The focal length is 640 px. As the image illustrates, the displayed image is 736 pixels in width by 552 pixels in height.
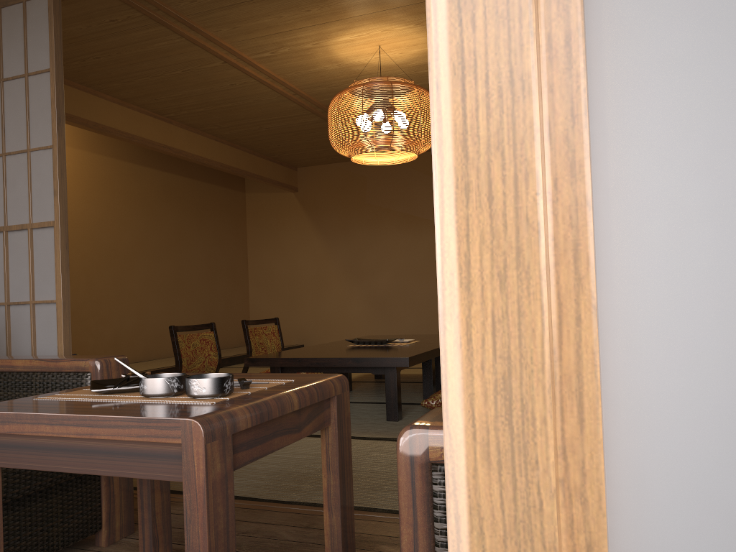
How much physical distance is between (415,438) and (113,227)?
257 inches

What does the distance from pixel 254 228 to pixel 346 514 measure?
7.83m

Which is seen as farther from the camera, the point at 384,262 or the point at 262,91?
the point at 384,262

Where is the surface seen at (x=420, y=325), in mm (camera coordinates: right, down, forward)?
(668, 461, 8053)

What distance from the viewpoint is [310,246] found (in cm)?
862

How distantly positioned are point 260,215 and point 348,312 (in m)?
1.88

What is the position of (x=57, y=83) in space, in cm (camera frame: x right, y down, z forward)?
(-117, -78, 241)

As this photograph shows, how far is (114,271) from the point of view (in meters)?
6.57

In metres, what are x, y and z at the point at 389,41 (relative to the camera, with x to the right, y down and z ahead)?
(0.16, -1.76, 4.54)

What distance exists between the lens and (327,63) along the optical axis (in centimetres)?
492

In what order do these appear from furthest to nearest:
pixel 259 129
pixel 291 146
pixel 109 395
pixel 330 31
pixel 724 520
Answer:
pixel 291 146
pixel 259 129
pixel 330 31
pixel 724 520
pixel 109 395

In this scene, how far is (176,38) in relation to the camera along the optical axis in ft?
14.3

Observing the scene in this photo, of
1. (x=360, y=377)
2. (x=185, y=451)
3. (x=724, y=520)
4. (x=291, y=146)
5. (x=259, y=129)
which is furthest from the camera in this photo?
(x=291, y=146)

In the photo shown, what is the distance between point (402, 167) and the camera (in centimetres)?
815

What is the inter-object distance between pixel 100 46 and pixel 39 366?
3.33 meters

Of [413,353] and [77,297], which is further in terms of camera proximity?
[77,297]

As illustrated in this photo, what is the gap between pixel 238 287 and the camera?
344 inches

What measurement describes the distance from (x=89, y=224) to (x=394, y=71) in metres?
3.36

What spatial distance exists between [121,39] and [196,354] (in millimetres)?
2206

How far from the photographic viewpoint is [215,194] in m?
8.31

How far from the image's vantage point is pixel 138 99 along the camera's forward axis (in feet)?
18.4

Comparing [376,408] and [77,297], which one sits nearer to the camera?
[376,408]

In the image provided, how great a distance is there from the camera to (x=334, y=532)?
1358 millimetres
